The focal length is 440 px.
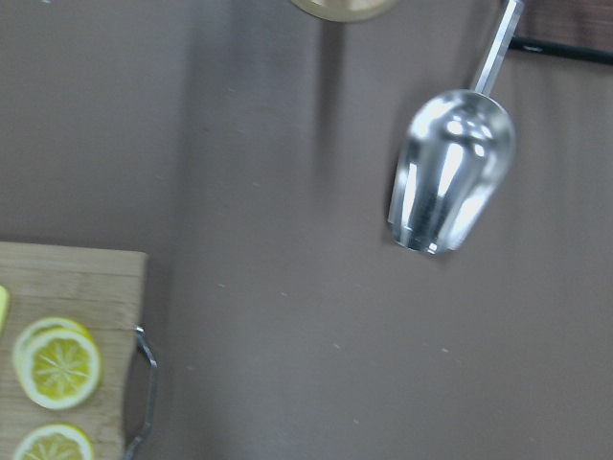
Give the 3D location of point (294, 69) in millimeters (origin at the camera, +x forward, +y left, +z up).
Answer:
(409, 12, 147)

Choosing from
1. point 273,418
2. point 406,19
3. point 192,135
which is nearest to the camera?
point 273,418

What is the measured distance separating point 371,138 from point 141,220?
0.709 feet

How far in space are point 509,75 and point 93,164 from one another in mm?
390

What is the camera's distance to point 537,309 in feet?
1.301

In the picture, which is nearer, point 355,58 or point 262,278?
point 262,278

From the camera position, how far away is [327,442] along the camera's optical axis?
366 millimetres

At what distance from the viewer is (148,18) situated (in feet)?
1.332

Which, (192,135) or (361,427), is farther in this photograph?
(192,135)

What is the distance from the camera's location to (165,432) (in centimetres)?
35.7

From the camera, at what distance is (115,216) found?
1.248ft

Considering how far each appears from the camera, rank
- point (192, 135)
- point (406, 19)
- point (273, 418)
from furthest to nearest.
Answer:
point (406, 19) → point (192, 135) → point (273, 418)

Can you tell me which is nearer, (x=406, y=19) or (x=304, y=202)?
(x=304, y=202)

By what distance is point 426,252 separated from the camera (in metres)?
0.396

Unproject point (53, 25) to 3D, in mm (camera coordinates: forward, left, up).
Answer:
(398, 230, 183)

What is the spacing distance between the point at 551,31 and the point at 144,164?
1.363ft

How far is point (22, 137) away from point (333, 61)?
0.284 m

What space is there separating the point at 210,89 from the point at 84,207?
0.150 metres

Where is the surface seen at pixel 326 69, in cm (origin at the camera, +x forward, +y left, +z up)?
(41.1, -1.7, 14.8)

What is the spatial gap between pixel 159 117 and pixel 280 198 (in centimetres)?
13.0

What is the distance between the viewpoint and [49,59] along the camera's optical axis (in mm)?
393

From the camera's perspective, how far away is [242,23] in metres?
0.412

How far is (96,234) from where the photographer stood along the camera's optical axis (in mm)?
377
